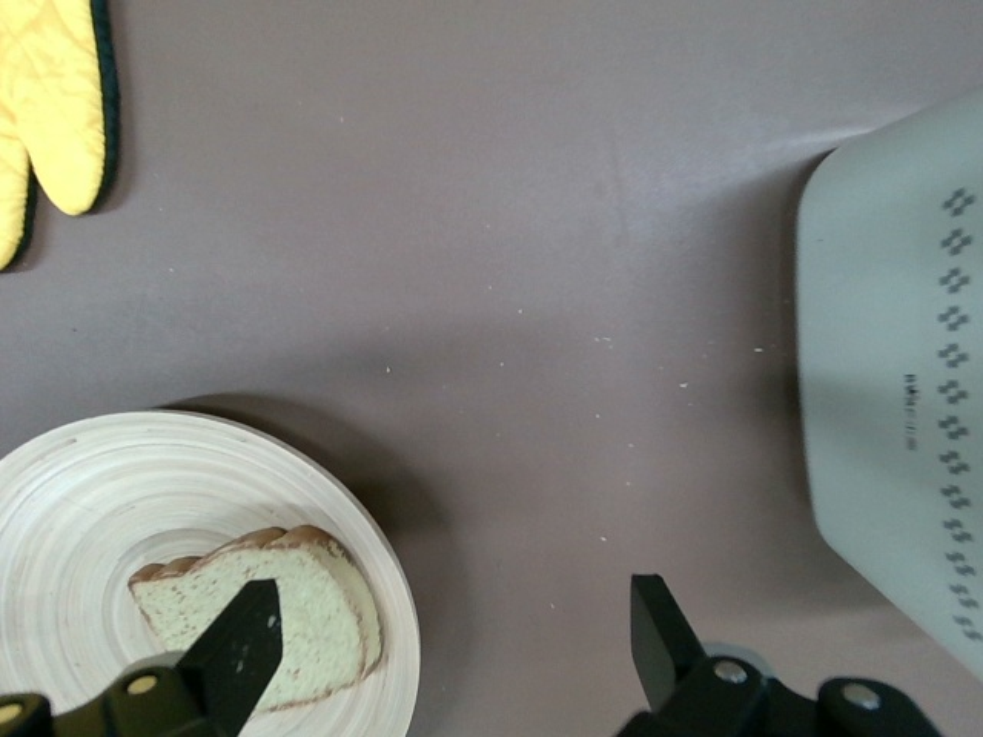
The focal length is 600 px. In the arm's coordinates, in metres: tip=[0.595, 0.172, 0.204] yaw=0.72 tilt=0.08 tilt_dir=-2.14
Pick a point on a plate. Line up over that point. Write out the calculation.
Plate: pixel (108, 495)
Spot straight below the gripper: (500, 421)
Offset right in the image ≈ -0.243 m
Offset up in the image ≈ -0.042 m
Image right, in the arm's axes = (cos(yaw), sin(yaw)) = (cos(0.72), sin(0.72)) = (0.752, 0.659)
Image up, in the arm's axes = (-sin(yaw), cos(yaw)) = (-0.659, 0.752)
Move = offset right × image right + offset up × image up = -0.243 × (0.752, 0.659) + (-0.042) × (-0.659, 0.752) = (-0.155, -0.192) m
Target = tip + move = (0.595, 0.172) + (-0.155, -0.192) = (0.440, -0.020) m
Length of the move = √((-0.155)² + (-0.192)²) = 0.247 m
Lined up already (within 0.02 m)? 0.247 ≥ 0.02, so no
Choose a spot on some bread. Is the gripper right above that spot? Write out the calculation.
Bread: pixel (332, 633)
Spot straight below the gripper: (500, 421)
Offset right in the image ≈ -0.101 m
Offset up in the image ≈ -0.124 m
Image right, in the arm's axes = (cos(yaw), sin(yaw)) = (cos(0.72), sin(0.72)) = (0.752, 0.659)
Image up, in the arm's axes = (-sin(yaw), cos(yaw)) = (-0.659, 0.752)
Move = offset right × image right + offset up × image up = -0.101 × (0.752, 0.659) + (-0.124) × (-0.659, 0.752) = (0.006, -0.160) m
Target = tip + move = (0.595, 0.172) + (0.006, -0.160) = (0.601, 0.012) m
Length of the move = √(0.006² + (-0.160)²) = 0.160 m
Lined up (within 0.02 m)? 0.160 ≥ 0.02, so no
